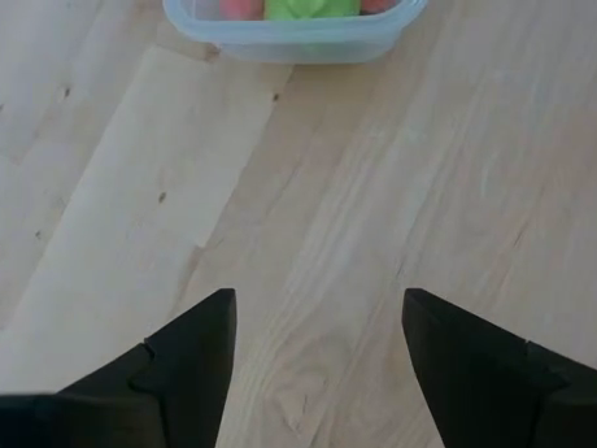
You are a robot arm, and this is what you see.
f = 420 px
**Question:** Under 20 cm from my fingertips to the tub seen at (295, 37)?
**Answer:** yes

